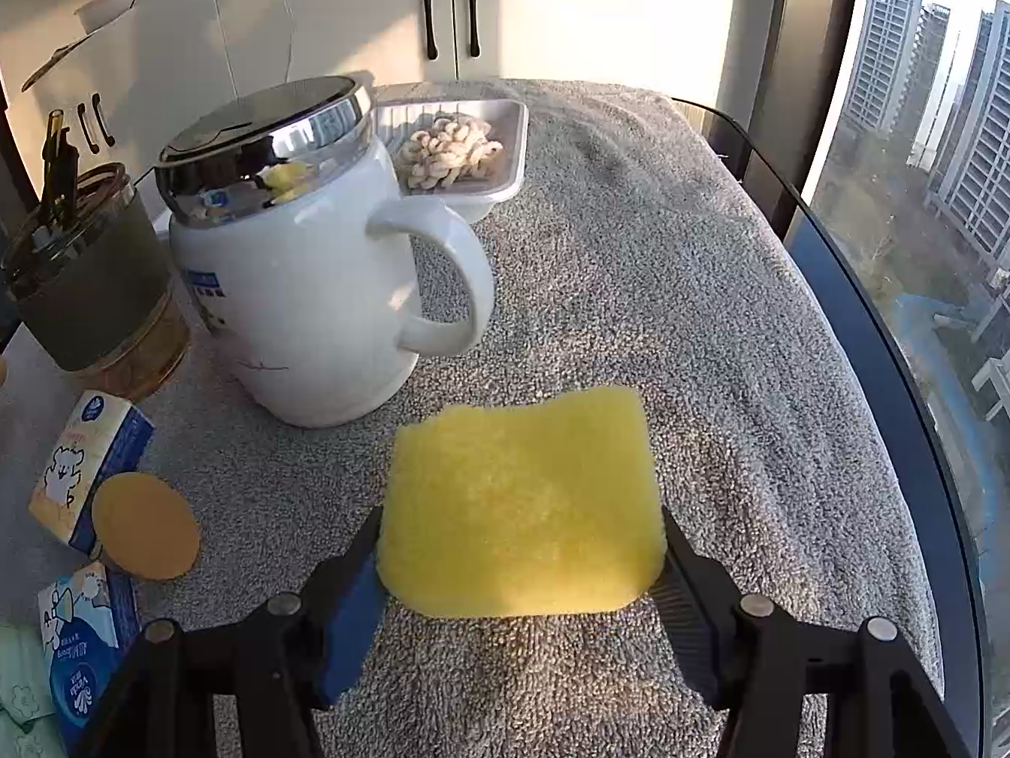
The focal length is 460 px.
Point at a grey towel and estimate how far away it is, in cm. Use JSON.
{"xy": [639, 270], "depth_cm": 23.9}
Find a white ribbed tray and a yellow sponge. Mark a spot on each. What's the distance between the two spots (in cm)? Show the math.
White ribbed tray: at (473, 199), depth ≈ 22.9 cm
Yellow sponge: at (510, 511), depth ≈ 10.0 cm
Difference in the image plane ≈ 13.2 cm
Depth difference = 22.9 − 10.0 = 12.9 cm
Distance = √(difference in the image plane² + depth difference²) = √(13.2² + 12.9²) = 18.5 cm
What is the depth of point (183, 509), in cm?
13.4
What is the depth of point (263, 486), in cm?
16.1
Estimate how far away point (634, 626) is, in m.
0.132
